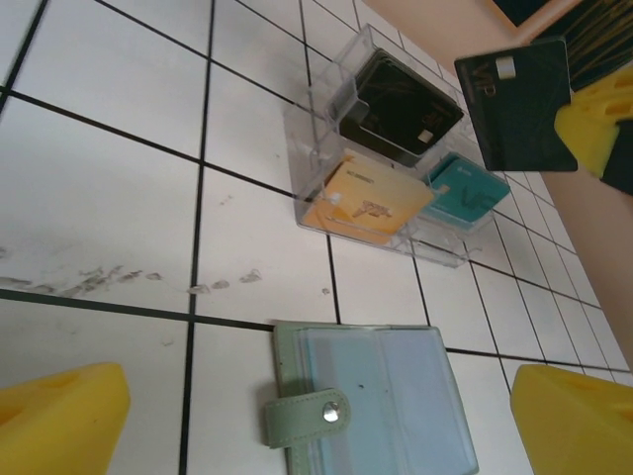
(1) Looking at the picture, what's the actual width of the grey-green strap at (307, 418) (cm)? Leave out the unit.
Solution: 2.1
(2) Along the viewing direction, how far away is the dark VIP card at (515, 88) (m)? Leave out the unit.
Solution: 0.208
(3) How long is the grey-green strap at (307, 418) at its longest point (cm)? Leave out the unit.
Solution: 4.2
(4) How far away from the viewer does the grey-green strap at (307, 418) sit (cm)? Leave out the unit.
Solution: 18.7
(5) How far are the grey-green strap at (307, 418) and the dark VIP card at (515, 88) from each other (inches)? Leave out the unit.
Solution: 7.9
